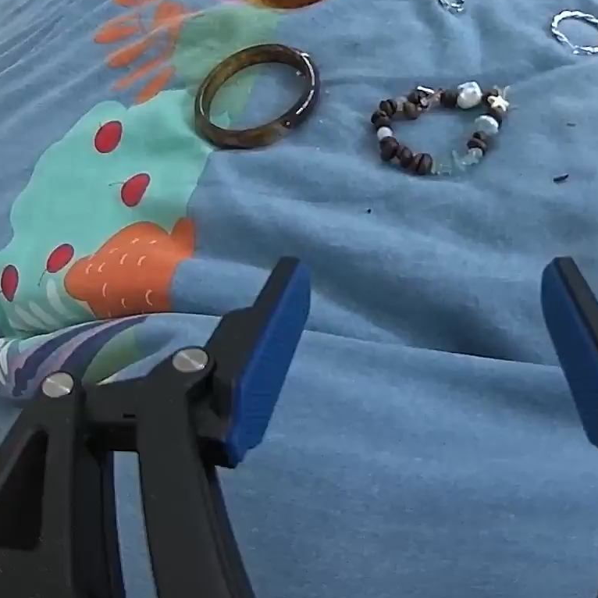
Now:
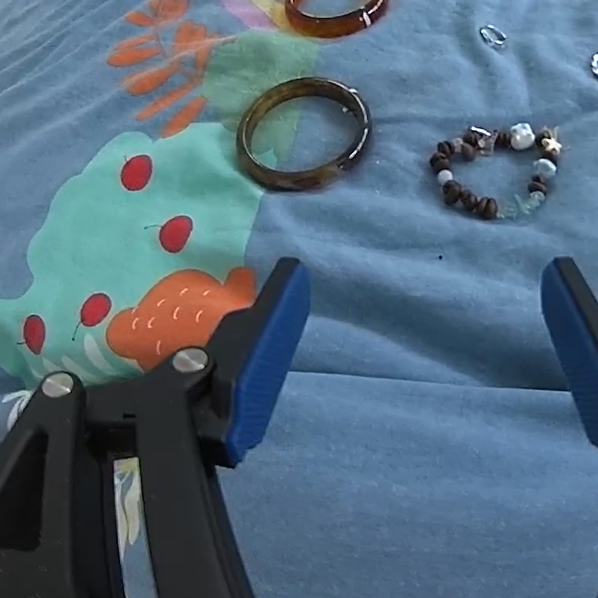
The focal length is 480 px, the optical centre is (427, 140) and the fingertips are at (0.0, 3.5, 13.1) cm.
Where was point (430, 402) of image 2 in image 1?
[364, 364]
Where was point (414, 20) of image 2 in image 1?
out of view
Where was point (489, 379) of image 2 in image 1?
[410, 336]
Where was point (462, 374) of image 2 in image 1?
[381, 329]
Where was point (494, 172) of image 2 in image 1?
[436, 130]
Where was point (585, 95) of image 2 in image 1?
[540, 55]
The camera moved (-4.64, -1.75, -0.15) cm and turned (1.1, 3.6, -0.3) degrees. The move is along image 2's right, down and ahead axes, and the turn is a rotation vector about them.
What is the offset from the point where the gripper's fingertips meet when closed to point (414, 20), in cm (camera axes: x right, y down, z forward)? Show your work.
In image 1: out of view, so can't triangulate
Depth by eye ≈ 31.6 cm
Right of the camera ≈ -0.9 cm
Down from the camera ≈ -8.1 cm
Offset = (right, down, depth) − fingertips = (-0.9, -8.1, 31.6) − (0.0, 3.5, 13.1) = (-0.9, -11.6, 18.5) cm
Between the fingers? no
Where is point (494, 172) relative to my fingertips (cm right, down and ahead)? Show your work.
In image 1: (436, 130)
Lens distortion: small
Without the rotation = (436, 130) rotated by (-1.1, -3.6, 0.3) degrees = (406, 139)
Shift in x = 406 − 494 = -88 px
Pixels from centre = 406 − 427 = -21 px
Depth = (focal length × move right − pixels from centre × move ahead) ÷ shift = (480 × (-4.64) − (-21) × (-0.15)) ÷ (-88) = (-2227.2 − 3.15) ÷ (-88) = -2230.35 ÷ (-88) = 25.3 cm
Right of the camera = (x − centre x) × depth ÷ focal length = (494 − 427) × 25.3 ÷ 480 = 3.5 cm
Down from the camera = (y − centre y) × depth ÷ focal length = (172 − 140) × 25.3 ÷ 480 = 1.7 cm
Offset = (right, down, depth) − fingertips = (3.5, 1.7, 25.3) − (0.0, 3.5, 13.1) = (3.5, -1.8, 12.2) cm
Between the fingers? no
